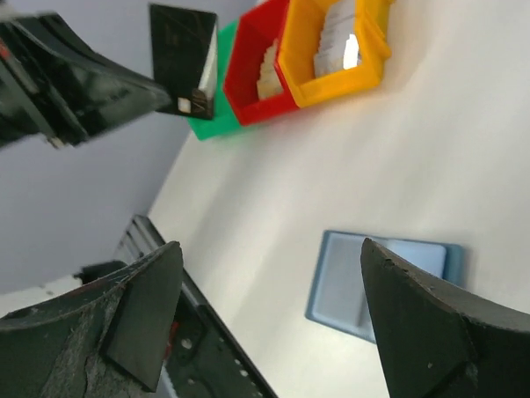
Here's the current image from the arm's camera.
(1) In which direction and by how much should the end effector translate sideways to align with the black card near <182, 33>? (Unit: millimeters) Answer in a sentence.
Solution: The horizontal offset in the image from the tool tip to the black card near <182, 33> is 71 mm to the left.
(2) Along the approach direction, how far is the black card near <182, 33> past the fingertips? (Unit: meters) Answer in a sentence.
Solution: The forward distance from the fingertips along the tool axis to the black card near <182, 33> is 0.186 m.
